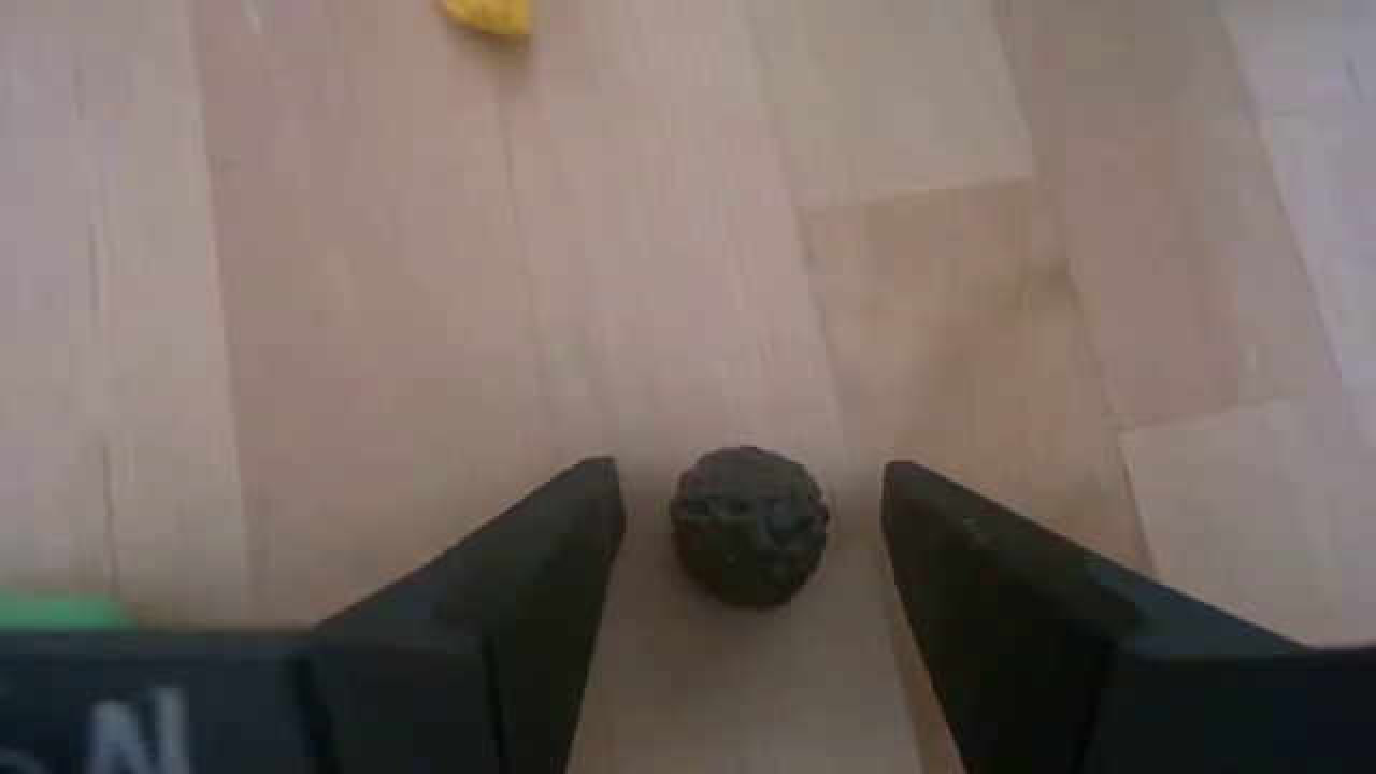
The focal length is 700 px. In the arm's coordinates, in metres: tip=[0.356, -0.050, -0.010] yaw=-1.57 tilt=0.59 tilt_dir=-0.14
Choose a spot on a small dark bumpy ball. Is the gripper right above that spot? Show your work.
Small dark bumpy ball: pixel (747, 508)
Going straight down, the gripper lands at: (752, 501)
Offset right in the picture ~ -0.003 m
Offset up in the picture ~ -0.002 m
Picture right, in the arm's axes = (cos(yaw), sin(yaw)) = (cos(-1.57), sin(-1.57)) = (0.001, -1.000)
Picture up, in the arm's axes = (-sin(yaw), cos(yaw)) = (1.000, 0.001)
Move = offset right * picture right + offset up * picture up = -0.003 * (0.001, -1.000) + (-0.002) * (1.000, 0.001) = (-0.002, 0.003) m
Target = tip + move = (0.356, -0.050) + (-0.002, 0.003) = (0.354, -0.047) m
Distance to move = sqrt((-0.002)**2 + 0.003**2) = 0.004 m
Lined up (within 0.02 m)? 0.004 < 0.02, so yes
